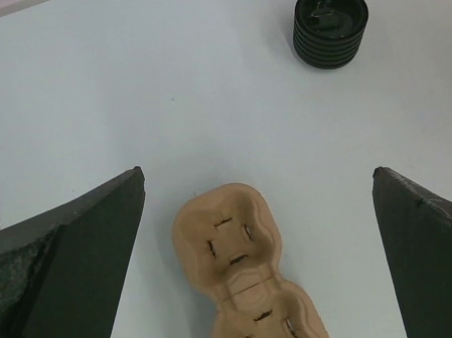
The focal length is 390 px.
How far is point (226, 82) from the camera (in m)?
0.540
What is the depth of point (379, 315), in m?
0.428
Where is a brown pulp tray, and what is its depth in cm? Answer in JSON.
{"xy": [228, 241], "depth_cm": 44.4}
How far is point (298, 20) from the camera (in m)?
0.483
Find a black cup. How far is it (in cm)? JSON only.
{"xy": [330, 14], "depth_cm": 50.5}
